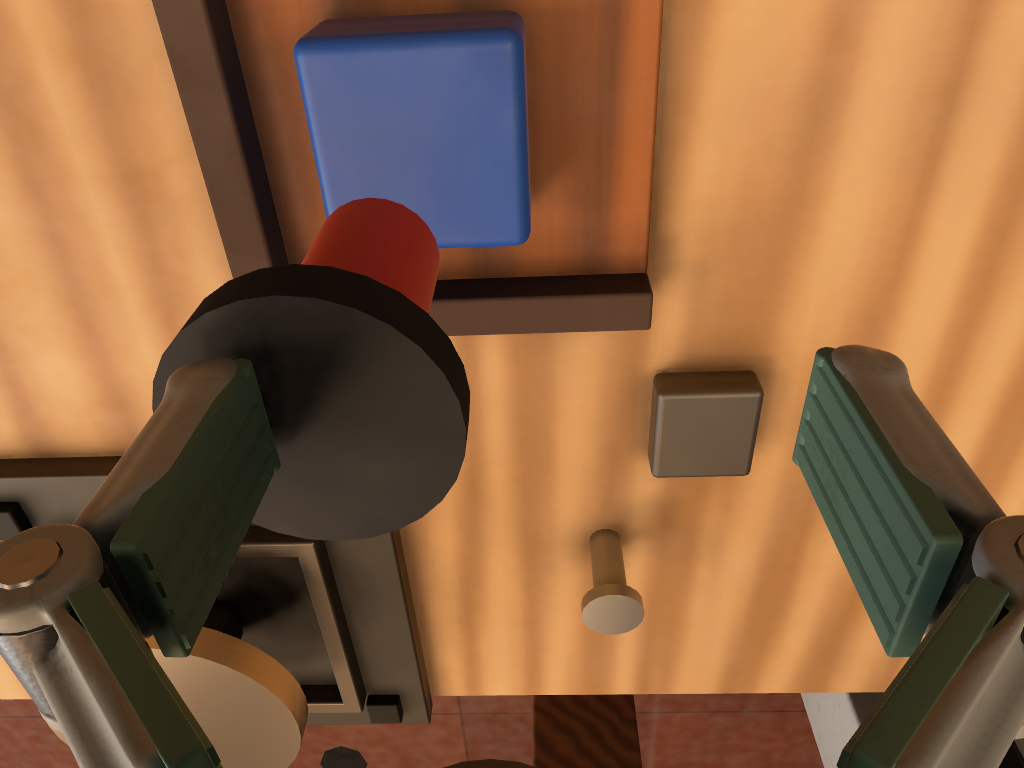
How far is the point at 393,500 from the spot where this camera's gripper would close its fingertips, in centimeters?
3.9

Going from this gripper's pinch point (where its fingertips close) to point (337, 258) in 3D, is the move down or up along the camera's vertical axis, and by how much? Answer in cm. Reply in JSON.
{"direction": "up", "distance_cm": 3.2}

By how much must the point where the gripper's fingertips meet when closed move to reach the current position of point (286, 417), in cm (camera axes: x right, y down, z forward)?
(-4.6, 0.2, 0.7)

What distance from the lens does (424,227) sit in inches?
7.90

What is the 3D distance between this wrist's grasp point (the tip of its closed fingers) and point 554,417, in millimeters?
288

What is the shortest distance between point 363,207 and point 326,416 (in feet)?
0.24

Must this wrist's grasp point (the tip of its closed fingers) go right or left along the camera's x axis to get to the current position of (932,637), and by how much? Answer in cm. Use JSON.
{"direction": "right", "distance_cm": 4.1}

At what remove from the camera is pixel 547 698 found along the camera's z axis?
4.854 feet

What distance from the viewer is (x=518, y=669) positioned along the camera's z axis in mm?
560

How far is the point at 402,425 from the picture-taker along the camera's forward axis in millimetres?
144

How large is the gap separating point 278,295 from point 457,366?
0.04 m

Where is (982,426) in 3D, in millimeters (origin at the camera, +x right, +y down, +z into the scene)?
(263, 24, 420)

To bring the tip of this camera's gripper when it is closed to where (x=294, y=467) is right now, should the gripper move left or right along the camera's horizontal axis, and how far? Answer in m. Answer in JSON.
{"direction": "left", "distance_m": 0.047}

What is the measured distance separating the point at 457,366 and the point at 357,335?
0.072 ft

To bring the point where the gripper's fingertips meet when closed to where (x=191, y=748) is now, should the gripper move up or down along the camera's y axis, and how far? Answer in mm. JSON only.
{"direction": "down", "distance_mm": 32}

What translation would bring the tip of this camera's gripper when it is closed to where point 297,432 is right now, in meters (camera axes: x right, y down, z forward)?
(-0.045, 0.005, 0.009)

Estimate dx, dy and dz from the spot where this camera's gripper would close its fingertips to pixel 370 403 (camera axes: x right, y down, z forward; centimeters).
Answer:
(-3.0, 0.0, 0.5)

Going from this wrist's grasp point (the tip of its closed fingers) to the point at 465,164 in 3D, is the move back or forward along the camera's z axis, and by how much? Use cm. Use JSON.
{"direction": "forward", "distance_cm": 14.7}

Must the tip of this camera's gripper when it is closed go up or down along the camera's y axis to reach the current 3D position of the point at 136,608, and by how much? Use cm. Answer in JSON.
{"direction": "down", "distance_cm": 2.8}

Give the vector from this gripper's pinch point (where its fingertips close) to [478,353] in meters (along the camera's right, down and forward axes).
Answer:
(-0.021, -0.020, 0.263)
